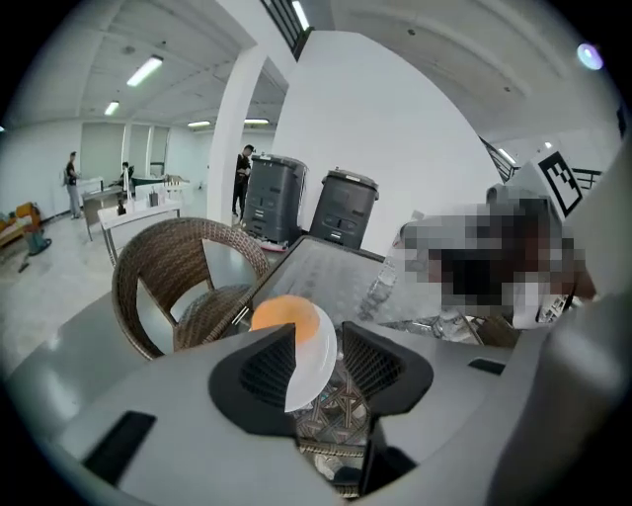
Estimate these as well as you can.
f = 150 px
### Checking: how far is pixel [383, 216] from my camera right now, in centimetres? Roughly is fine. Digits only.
206

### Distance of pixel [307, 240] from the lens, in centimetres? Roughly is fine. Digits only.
55

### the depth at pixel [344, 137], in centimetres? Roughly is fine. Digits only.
174

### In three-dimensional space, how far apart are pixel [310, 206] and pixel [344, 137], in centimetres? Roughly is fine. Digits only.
109

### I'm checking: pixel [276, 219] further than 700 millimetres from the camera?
Yes.

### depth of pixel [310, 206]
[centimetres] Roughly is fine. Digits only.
218

